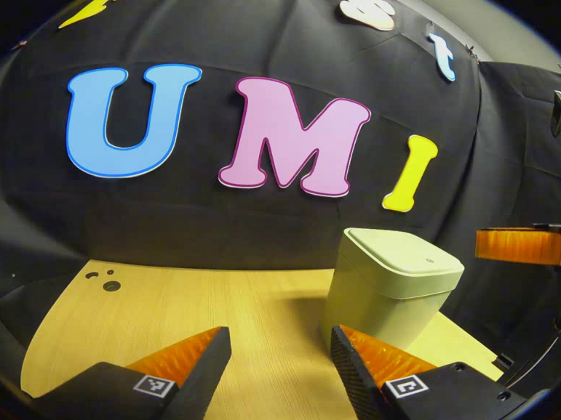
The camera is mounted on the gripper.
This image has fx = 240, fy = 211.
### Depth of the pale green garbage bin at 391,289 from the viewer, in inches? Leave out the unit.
12.1

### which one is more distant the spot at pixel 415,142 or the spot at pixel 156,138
spot at pixel 415,142

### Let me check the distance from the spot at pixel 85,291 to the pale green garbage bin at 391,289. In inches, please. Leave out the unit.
29.0

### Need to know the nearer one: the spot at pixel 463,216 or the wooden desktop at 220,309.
wooden desktop at 220,309

